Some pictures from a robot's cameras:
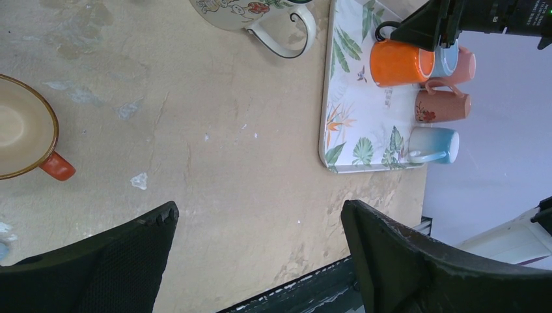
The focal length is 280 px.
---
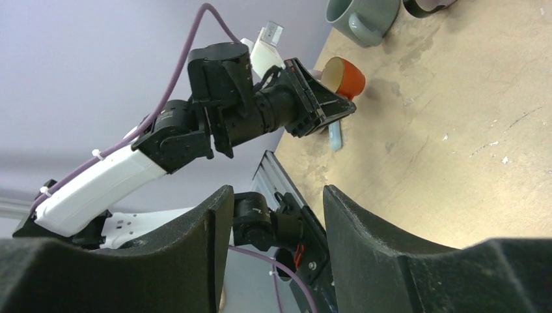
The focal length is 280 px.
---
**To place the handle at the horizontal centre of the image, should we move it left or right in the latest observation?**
Left.

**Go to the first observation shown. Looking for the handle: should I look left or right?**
Left.

